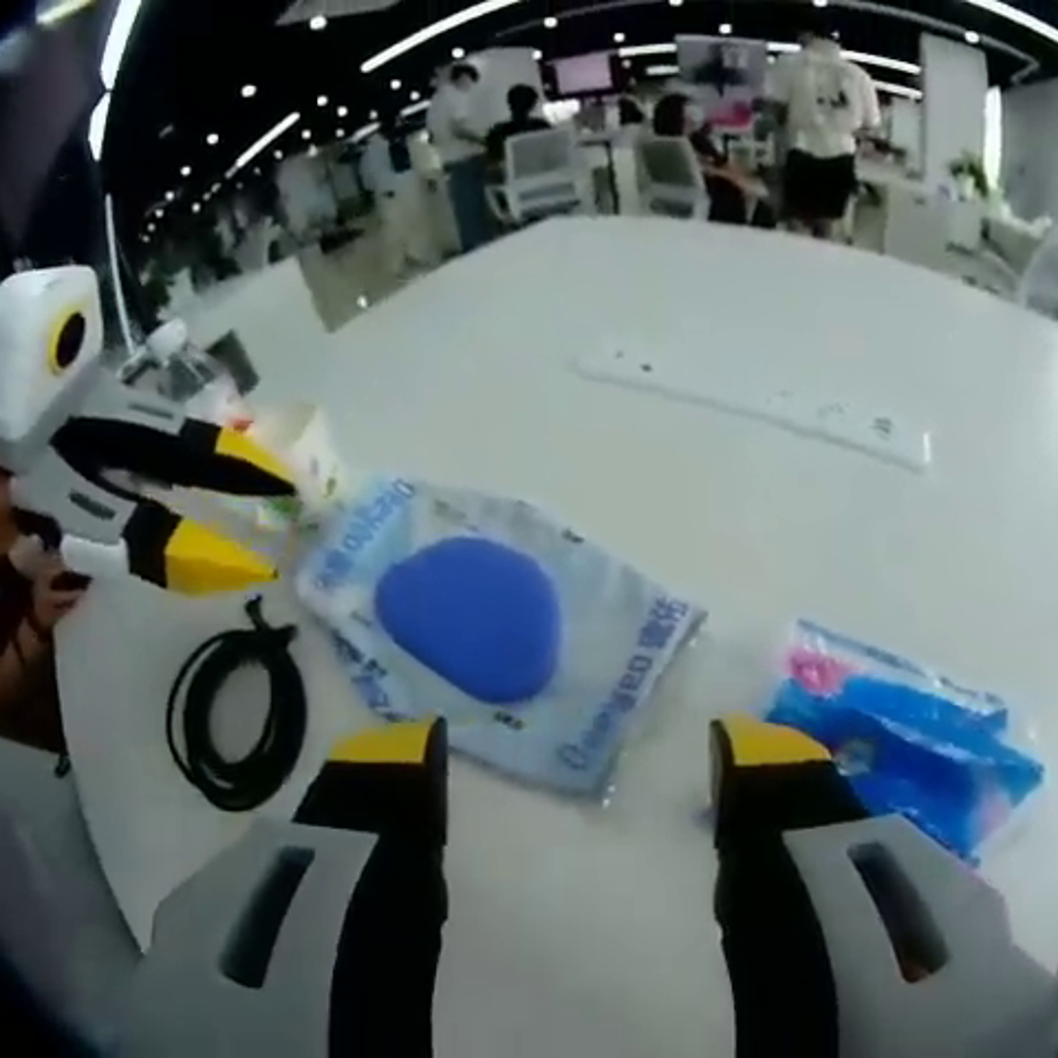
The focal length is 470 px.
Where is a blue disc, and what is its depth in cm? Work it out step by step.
Position in the image: (468, 605)
Endpoints: (437, 672), (516, 552)
Span in pixels = sqrt((516 - 437)^2 + (672 - 552)^2) = 144 px
Physical span: about 7.3 cm
Distance from the camera = focal length * physical span / span in pixels = 470 * 7.3 / 144 = 23.8 cm
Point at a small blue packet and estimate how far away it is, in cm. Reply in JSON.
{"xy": [556, 739], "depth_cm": 17.5}
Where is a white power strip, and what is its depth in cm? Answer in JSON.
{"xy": [845, 424], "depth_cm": 29.8}
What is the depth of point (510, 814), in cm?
16.6
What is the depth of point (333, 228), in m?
3.793
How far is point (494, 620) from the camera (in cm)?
21.9
